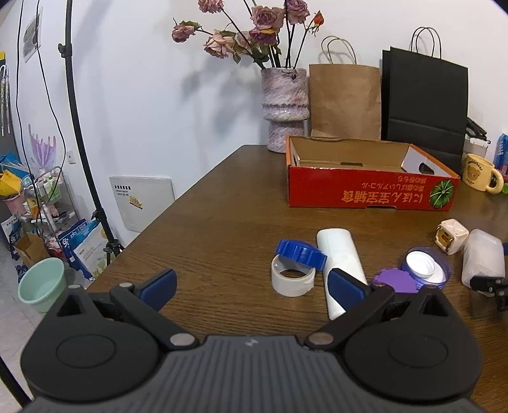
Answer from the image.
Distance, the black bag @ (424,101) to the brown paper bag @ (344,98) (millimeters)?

Estimated: 229 mm.

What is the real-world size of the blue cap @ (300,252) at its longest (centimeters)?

Probably 5.2 cm.

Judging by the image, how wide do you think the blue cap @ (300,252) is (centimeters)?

About 2.1 cm, judging by the image.

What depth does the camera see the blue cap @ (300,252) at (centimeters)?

The blue cap @ (300,252) sits about 22.2 cm away.

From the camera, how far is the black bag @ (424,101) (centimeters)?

Estimated at 44.7 cm.

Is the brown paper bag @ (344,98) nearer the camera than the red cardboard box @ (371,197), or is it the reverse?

I'd say the red cardboard box.

